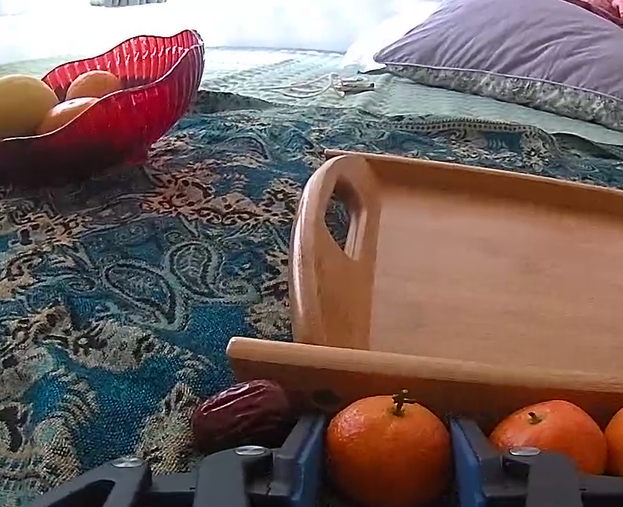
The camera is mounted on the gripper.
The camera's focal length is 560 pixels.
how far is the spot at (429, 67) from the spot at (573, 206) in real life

74.3 centimetres

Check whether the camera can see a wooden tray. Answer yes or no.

yes

